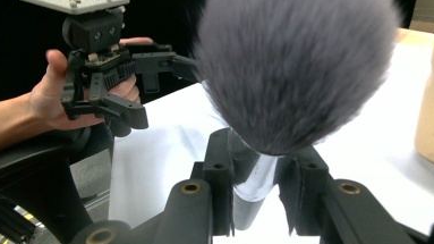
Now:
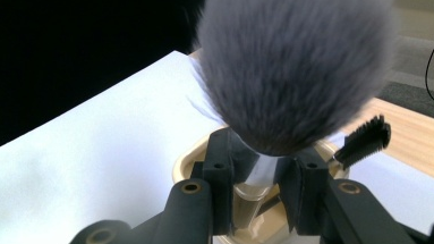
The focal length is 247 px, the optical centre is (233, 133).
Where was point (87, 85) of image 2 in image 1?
hidden
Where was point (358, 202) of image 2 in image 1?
on the gripper
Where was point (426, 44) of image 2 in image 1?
out of view
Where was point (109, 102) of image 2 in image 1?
hidden
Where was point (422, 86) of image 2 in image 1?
out of view
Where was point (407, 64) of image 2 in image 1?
out of view
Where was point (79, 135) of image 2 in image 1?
hidden
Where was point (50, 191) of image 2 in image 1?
hidden
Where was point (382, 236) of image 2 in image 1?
on the gripper
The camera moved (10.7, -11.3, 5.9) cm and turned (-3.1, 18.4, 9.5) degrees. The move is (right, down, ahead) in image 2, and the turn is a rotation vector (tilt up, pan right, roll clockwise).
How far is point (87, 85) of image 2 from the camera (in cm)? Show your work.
Same point in image 1: hidden, so can't triangulate
Depth by eye ≈ 65.7 cm
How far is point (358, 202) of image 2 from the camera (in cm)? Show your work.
Same point in image 1: it moves with the camera, so can't triangulate
Depth by eye ≈ 6.4 cm
